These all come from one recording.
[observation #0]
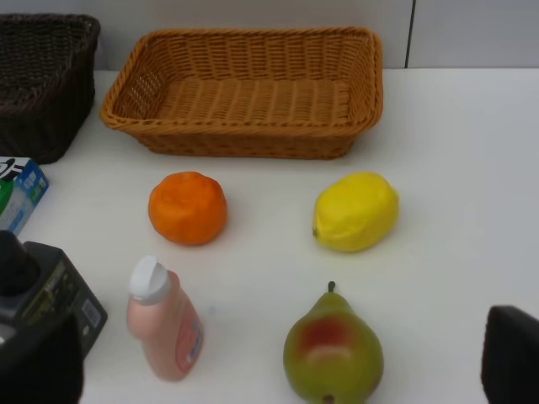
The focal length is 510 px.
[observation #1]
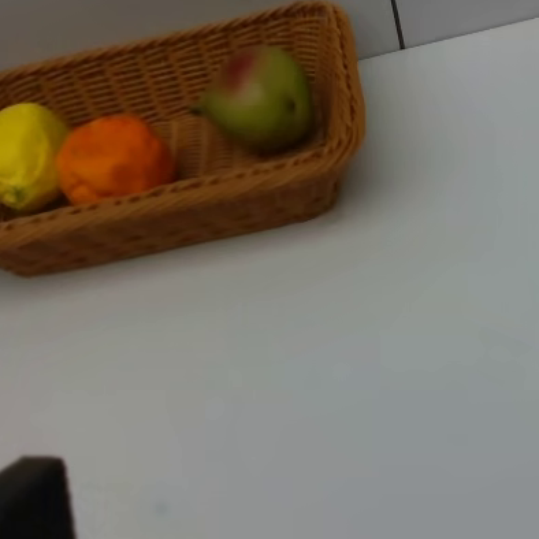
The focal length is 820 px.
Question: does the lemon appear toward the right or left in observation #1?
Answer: left

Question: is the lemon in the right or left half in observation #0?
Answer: right

